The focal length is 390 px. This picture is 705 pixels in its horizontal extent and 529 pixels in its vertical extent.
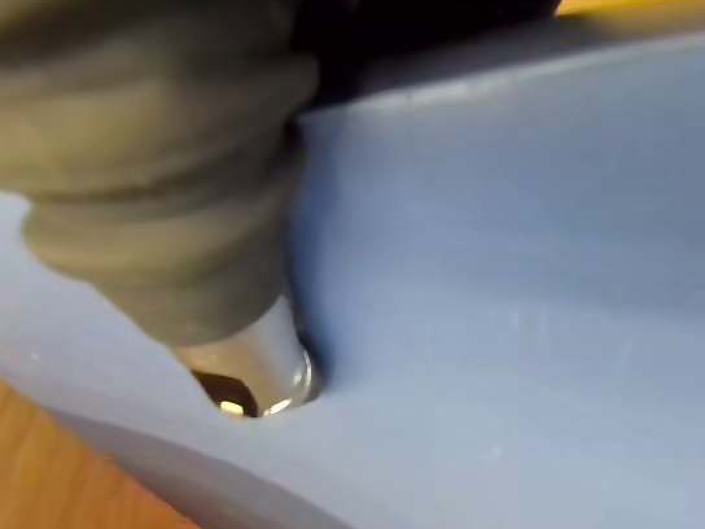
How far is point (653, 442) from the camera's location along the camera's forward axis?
4.69 inches

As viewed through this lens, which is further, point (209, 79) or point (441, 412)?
point (441, 412)

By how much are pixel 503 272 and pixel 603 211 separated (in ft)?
0.077

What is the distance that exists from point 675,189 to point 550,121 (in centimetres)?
2.5

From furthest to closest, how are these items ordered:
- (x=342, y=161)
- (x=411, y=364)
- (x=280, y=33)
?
(x=411, y=364) > (x=342, y=161) > (x=280, y=33)

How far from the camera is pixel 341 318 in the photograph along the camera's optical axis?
12.5 centimetres

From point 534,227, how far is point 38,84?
0.097m

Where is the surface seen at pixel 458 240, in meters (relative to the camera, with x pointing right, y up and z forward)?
(0.025, 0.006, 0.094)

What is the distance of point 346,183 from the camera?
9.5cm

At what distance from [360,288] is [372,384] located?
4.1 centimetres

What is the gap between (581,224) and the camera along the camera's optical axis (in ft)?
0.266

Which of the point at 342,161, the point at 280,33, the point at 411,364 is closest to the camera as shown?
the point at 280,33

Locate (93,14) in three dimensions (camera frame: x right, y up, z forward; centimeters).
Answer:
(-3.1, 3.0, 4.7)

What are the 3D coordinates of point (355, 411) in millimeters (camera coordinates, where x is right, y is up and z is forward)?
(1, -57, 149)

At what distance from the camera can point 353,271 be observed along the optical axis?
112 mm

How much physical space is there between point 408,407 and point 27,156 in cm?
12.3

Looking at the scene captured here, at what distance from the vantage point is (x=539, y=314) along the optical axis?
0.315ft

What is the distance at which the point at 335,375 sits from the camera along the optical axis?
0.143 metres

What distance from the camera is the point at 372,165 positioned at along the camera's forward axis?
9.0cm

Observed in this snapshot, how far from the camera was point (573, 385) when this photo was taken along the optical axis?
0.340 feet

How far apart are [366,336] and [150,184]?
74mm

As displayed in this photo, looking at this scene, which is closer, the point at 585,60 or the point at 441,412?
the point at 585,60

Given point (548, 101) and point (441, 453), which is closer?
point (548, 101)
